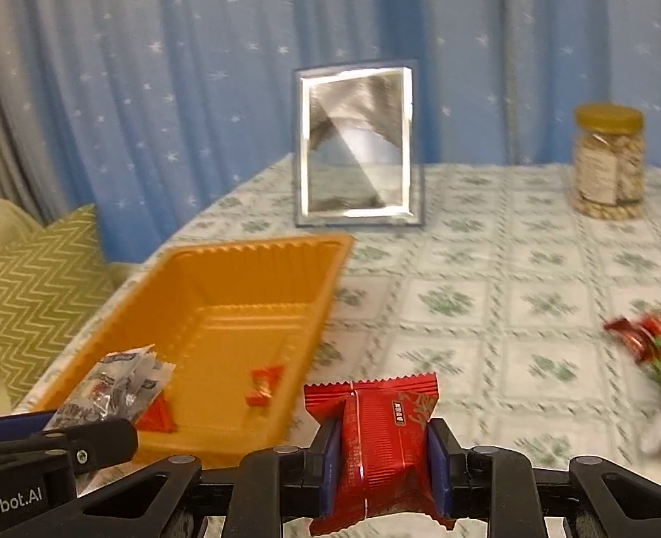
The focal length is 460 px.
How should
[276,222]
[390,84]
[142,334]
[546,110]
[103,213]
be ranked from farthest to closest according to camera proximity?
1. [103,213]
2. [546,110]
3. [276,222]
4. [390,84]
5. [142,334]

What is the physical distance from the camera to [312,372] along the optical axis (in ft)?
1.281

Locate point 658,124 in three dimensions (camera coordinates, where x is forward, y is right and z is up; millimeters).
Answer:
(657, 561, 273)

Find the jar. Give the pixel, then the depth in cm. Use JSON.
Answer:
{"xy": [609, 169], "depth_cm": 50.2}

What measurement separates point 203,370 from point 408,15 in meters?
0.735

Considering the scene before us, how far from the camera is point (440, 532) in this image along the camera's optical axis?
0.777 ft

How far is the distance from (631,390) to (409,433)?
0.874 feet

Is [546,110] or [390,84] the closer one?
[390,84]

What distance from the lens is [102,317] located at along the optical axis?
21.53 inches

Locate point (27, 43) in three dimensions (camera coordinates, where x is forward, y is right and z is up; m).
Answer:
(1.026, -0.873, 0.653)

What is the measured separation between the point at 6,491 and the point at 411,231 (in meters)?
0.532

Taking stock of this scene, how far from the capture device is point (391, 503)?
0.367 feet

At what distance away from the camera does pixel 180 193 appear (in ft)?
3.605

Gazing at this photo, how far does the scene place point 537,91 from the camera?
0.735 m

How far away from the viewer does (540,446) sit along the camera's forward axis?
0.896ft

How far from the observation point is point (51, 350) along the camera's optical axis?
93.7cm

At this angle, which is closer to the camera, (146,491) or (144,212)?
(146,491)

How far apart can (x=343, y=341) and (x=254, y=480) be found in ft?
1.127

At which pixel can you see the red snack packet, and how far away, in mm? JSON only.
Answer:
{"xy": [381, 441], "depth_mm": 122}
